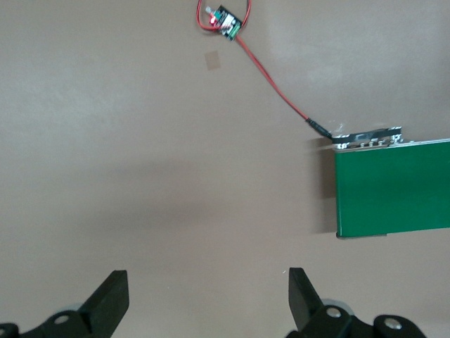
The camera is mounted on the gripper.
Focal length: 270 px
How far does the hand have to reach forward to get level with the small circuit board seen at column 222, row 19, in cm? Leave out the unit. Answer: 32.1
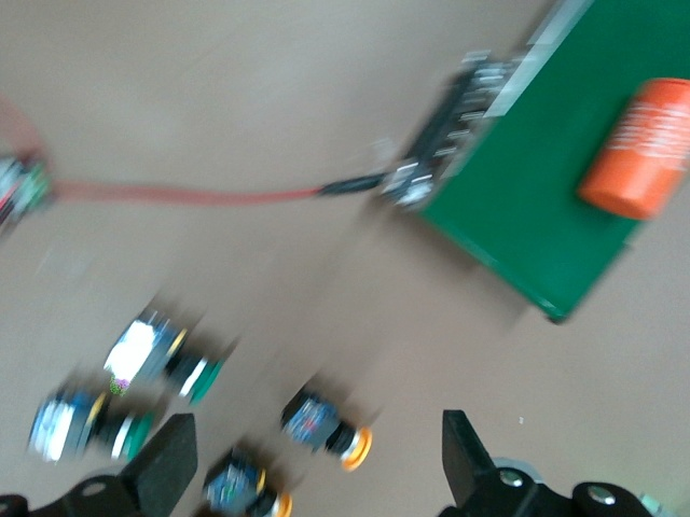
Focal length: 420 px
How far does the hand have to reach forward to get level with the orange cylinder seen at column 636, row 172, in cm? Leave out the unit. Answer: 12.4
